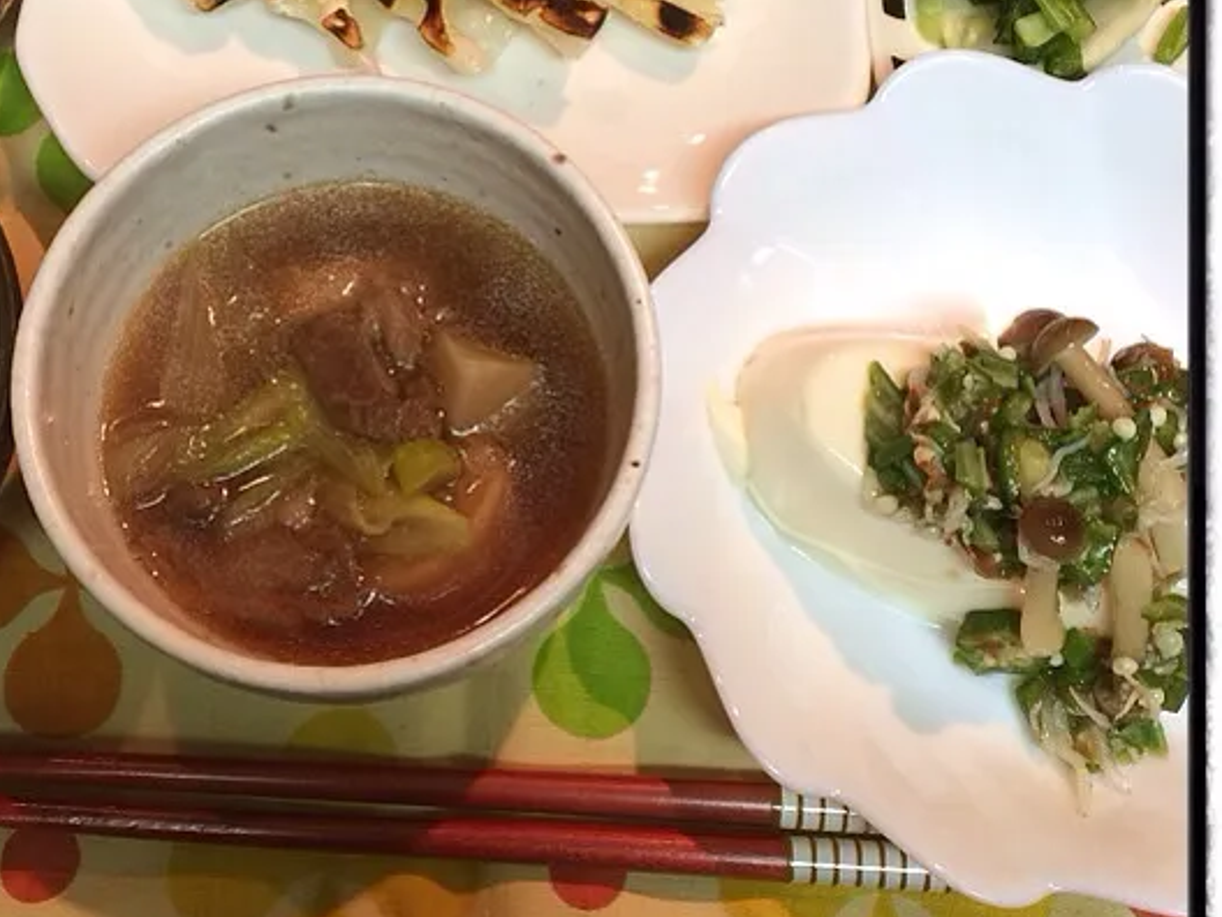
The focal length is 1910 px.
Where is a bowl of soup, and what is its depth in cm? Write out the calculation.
Location: (336, 387)
Opposite edges: (26, 480), (646, 295)
Apparent span = sqrt((646 - 26)**2 + (480 - 295)**2) = 647 px
Real span ~ 11.4 cm
Distance from the camera = focal length * real span / apparent span = 1910 * 11.4 / 647 = 33.7 cm
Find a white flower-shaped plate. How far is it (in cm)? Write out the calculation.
Location: (917, 255)
Opposite edges: (903, 846), (931, 61)
Apparent span = sqrt((931 - 903)**2 + (846 - 61)**2) = 785 px
Real span ~ 16.4 cm
Distance from the camera = focal length * real span / apparent span = 1910 * 16.4 / 785 = 39.9 cm
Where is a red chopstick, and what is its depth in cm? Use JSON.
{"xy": [420, 834], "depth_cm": 37.5}
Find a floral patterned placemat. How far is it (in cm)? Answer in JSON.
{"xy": [519, 702], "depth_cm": 39.0}
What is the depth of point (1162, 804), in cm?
37.4
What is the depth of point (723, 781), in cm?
38.5
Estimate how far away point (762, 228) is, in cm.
40.4
